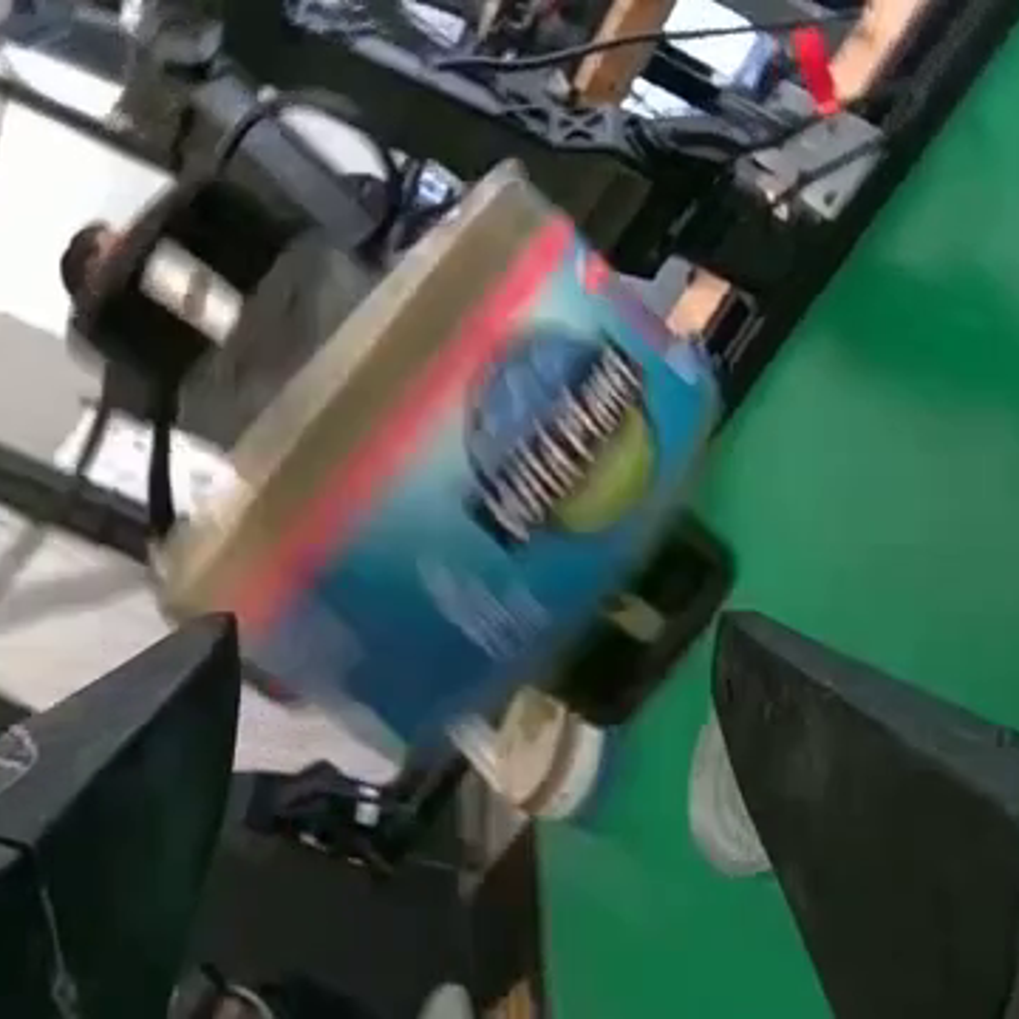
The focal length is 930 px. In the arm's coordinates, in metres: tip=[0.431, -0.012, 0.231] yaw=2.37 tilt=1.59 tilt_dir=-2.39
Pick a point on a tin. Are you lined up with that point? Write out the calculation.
Tin: at (485, 465)
Going straight down, the gripper lands at: (500, 659)
Error right in the picture ≈ 0.018 m
Error up in the picture ≈ 0.005 m
Picture right, in the arm's axes = (cos(yaw), sin(yaw)) = (cos(2.37), sin(2.37)) = (-0.717, 0.697)
Picture up, in the arm's axes = (-sin(yaw), cos(yaw)) = (-0.697, -0.717)
Move = error right * picture right + error up * picture up = 0.018 * (-0.717, 0.697) + 0.005 * (-0.697, -0.717) = (-0.016, 0.009) m
Target = tip + move = (0.431, -0.012) + (-0.016, 0.009) = (0.415, -0.003) m
Distance to move = sqrt((-0.016)^2 + 0.009^2) = 0.018 m
Lined up (within 0.02 m)? 0.018 < 0.02, so yes
